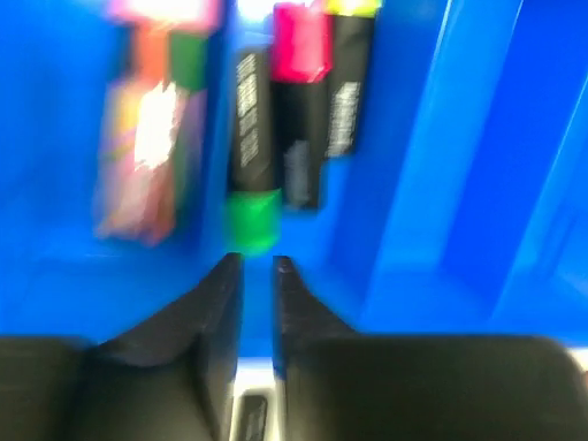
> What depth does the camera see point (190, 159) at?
Approx. 19.2 centimeters
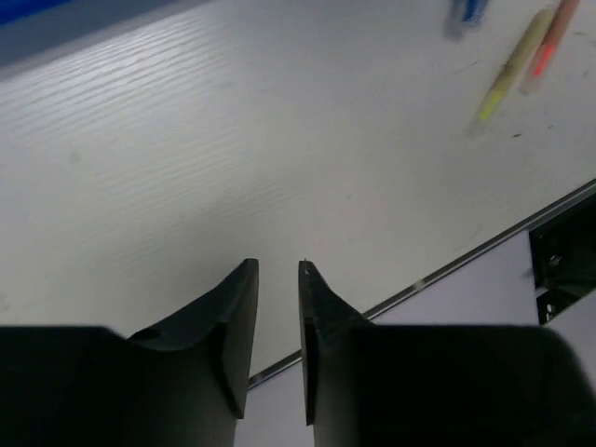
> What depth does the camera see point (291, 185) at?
Approx. 26.6 centimeters
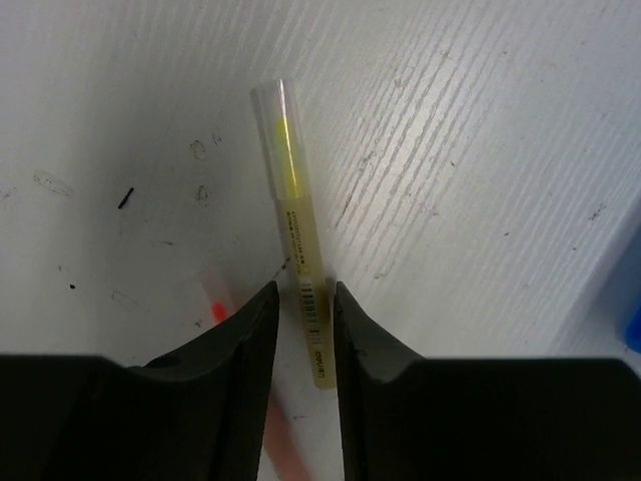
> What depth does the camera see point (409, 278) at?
Approx. 15.2 centimeters
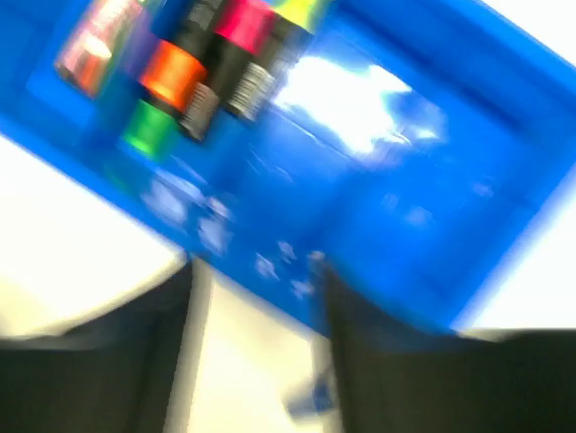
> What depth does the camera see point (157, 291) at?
Approx. 10.2 centimeters
